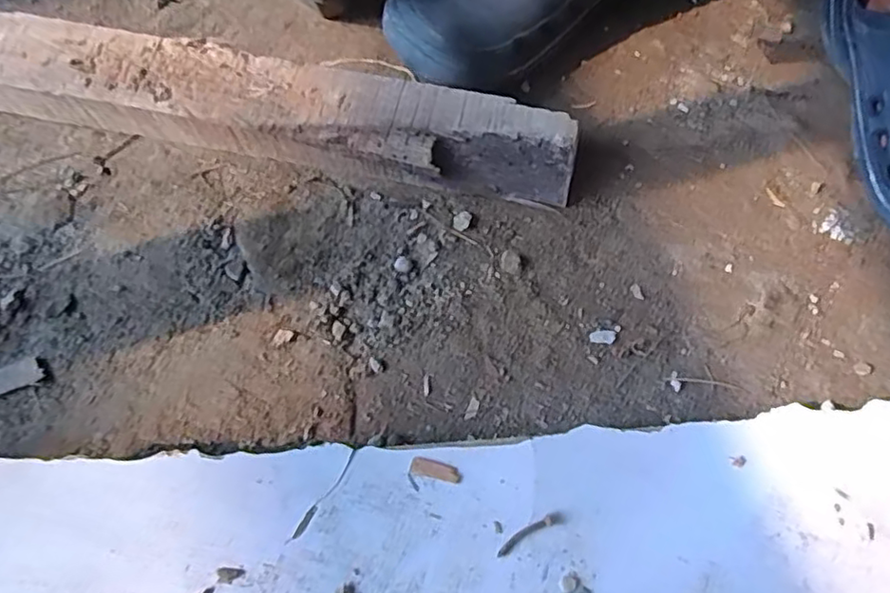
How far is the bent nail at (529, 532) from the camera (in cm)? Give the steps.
Endpoints: (497, 553), (564, 514)
Real size ~ 3.8 cm
Apparent size = sqrt((564 - 497)**2 + (553 - 514)**2) = 78 px
Focal length ~ 630 px
Depth = focal length * real size / apparent size = 630 * 3.8 / 78 = 30.7 cm
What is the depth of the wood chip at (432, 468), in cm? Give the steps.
Endpoints: (410, 465), (462, 476)
Real size ~ 2.6 cm
Apparent size = sqrt((462 - 410)**2 + (476 - 465)**2) = 53 px
Depth = focal length * real size / apparent size = 630 * 2.6 / 53 = 30.9 cm
